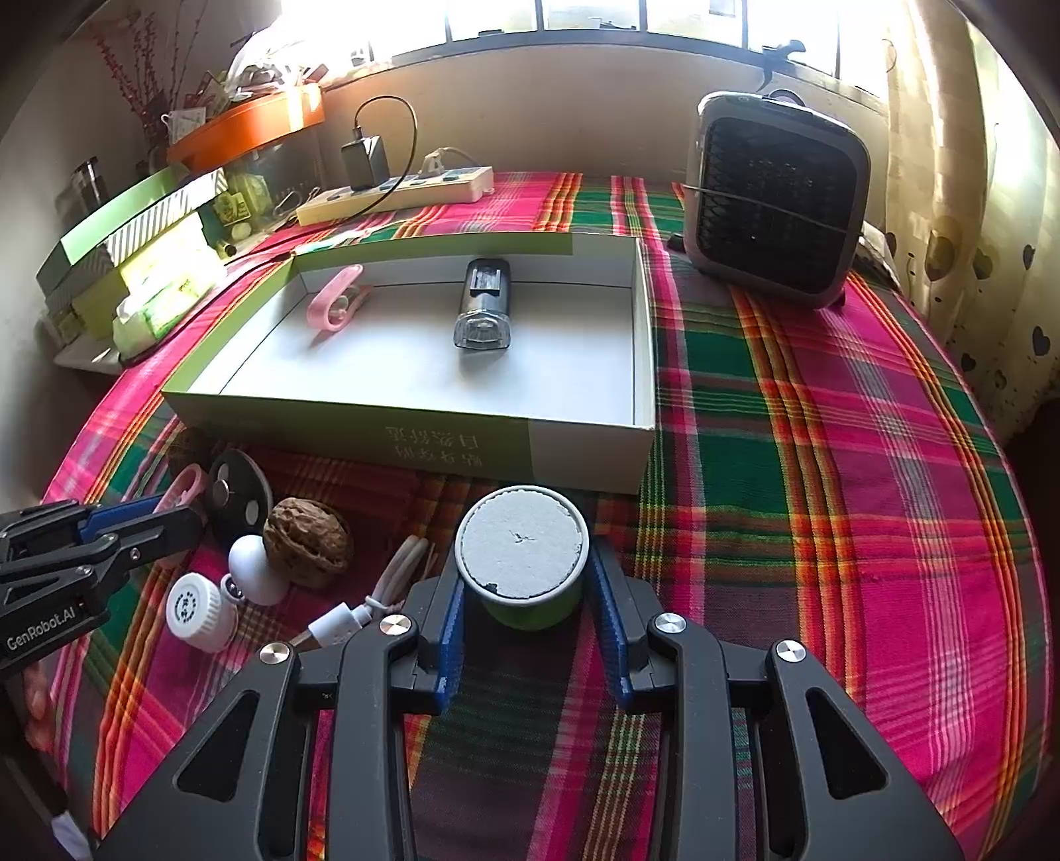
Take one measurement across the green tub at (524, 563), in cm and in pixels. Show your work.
Actual span ~ 3.4 cm
Edges: (454, 544), (585, 568)
Span in the image = sqrt((585 - 454)**2 + (568 - 544)**2) = 133 px
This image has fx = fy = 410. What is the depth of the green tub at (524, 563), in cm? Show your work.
Depth = focal length * actual span / span in the image = 410 * 3.4 / 133 = 10.5 cm
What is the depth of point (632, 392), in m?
0.171
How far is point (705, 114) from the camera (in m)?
0.165
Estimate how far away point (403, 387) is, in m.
0.185
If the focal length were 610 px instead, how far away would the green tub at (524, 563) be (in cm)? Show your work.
Depth = focal length * actual span / span in the image = 610 * 3.4 / 133 = 15.6 cm
